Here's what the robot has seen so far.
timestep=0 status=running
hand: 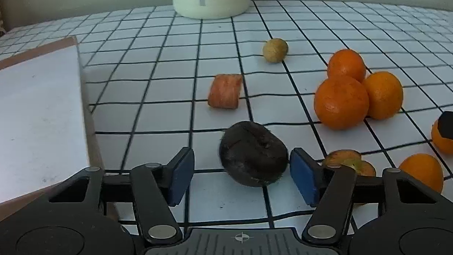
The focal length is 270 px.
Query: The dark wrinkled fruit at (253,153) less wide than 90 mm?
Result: Yes.
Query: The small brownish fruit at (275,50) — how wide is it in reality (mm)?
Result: 28
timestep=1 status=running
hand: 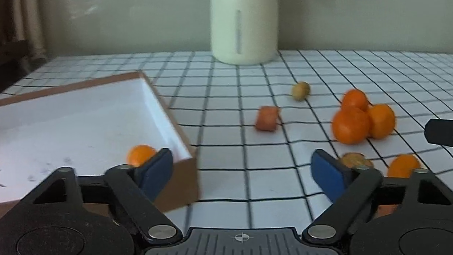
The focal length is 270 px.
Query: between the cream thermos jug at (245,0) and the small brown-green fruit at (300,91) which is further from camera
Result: cream thermos jug
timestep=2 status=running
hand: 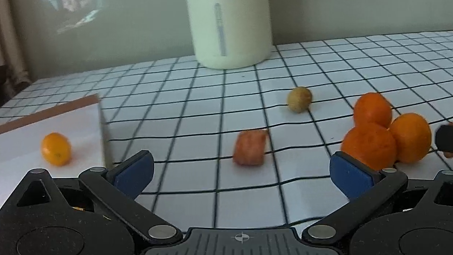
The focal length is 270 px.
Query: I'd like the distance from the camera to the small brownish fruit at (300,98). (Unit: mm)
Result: 271
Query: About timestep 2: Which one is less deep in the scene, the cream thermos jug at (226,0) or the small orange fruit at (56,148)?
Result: small orange fruit
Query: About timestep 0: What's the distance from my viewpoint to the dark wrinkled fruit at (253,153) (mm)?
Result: 147
